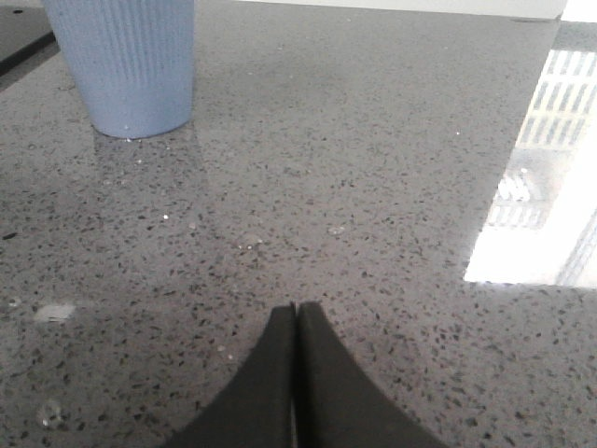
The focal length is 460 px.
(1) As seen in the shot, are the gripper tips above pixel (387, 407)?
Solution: Yes.
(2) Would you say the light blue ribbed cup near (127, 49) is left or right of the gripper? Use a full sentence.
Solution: Measured against the claw, the light blue ribbed cup near (127, 49) lies left.
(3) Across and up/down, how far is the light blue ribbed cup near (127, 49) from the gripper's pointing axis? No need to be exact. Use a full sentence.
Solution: It's 8 centimetres left and 7 centimetres up in the gripper's frame.
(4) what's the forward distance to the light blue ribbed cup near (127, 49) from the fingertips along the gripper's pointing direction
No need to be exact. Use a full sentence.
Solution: The approach depth from the fingertips to the light blue ribbed cup near (127, 49) is about 14 centimetres.
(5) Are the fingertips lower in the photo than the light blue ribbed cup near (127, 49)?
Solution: Yes.
